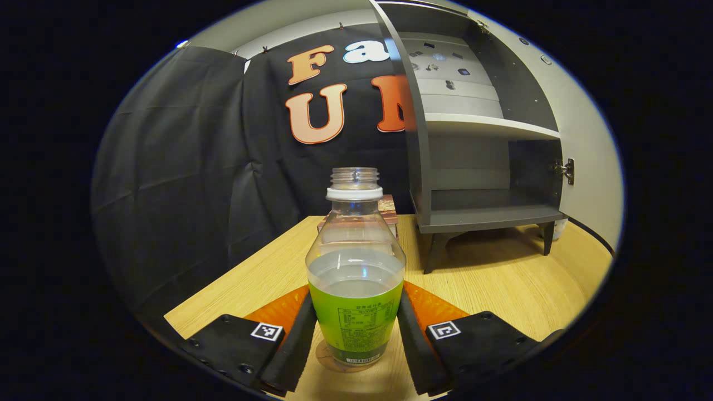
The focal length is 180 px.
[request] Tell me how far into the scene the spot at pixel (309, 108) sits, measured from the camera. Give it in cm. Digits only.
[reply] 68.0
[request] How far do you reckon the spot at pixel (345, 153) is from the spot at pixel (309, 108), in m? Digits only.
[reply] 0.302
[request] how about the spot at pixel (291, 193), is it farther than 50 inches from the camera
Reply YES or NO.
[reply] NO
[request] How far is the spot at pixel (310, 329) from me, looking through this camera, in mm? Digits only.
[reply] 86
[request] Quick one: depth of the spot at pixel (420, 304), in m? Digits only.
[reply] 0.092
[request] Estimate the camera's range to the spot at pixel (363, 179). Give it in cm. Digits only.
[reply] 9.7
